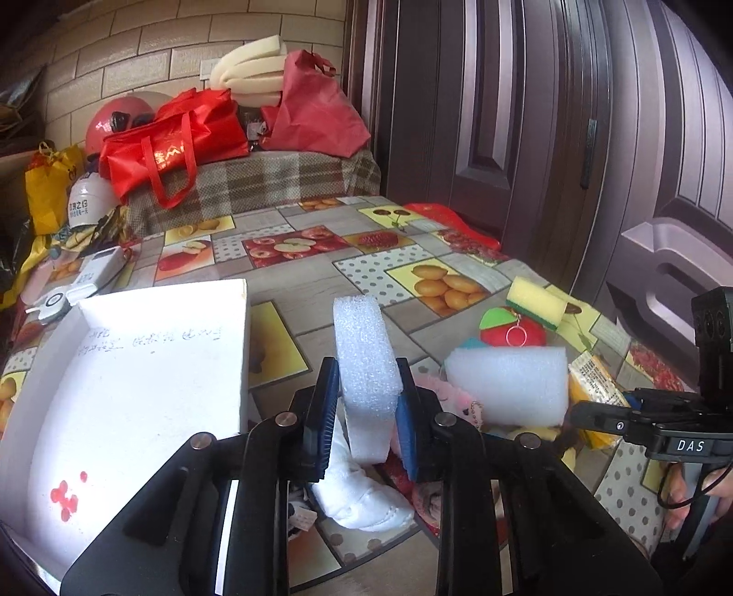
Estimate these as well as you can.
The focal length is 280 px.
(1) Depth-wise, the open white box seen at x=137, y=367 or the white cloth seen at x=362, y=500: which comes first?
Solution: the white cloth
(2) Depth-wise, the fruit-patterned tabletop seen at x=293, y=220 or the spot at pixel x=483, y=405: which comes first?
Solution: the spot at pixel x=483, y=405
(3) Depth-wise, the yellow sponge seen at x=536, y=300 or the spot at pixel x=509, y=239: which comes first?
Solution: the yellow sponge seen at x=536, y=300
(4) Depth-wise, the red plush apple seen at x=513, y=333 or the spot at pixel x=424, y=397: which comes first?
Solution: the spot at pixel x=424, y=397
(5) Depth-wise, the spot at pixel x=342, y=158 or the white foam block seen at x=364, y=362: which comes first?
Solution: the white foam block seen at x=364, y=362
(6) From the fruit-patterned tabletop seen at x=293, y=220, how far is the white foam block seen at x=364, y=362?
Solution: 516 millimetres
